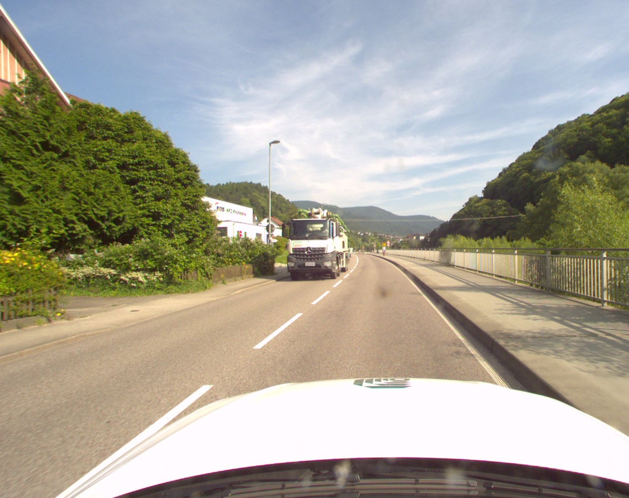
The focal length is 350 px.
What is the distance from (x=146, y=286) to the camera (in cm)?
1368

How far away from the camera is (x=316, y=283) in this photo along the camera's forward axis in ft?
53.0

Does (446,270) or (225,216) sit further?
(225,216)

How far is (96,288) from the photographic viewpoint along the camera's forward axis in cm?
1416

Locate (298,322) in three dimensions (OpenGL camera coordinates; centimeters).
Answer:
(-27, -154, -758)

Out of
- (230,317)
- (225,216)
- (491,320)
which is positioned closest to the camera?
(491,320)

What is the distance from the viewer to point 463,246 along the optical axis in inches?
833

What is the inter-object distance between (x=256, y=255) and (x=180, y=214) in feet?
14.2

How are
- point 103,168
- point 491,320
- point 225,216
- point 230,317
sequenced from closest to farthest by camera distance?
point 491,320 < point 230,317 < point 103,168 < point 225,216

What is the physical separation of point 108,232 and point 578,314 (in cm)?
1693

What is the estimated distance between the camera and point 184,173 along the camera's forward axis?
19.6 meters

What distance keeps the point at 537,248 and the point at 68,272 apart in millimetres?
11842

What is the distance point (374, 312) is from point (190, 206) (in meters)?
14.2

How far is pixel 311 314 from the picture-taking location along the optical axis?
8.45m

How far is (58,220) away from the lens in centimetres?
1444

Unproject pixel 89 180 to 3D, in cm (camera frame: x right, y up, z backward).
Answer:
(-878, 272, -1582)

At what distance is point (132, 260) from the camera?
1375 cm

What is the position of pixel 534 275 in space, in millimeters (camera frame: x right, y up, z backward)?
(6690, -809, -9479)

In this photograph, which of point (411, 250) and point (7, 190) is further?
point (411, 250)

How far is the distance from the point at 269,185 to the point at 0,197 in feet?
37.7

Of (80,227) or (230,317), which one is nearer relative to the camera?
(230,317)

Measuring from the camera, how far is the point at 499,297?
829 cm

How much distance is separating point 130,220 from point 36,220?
323 centimetres
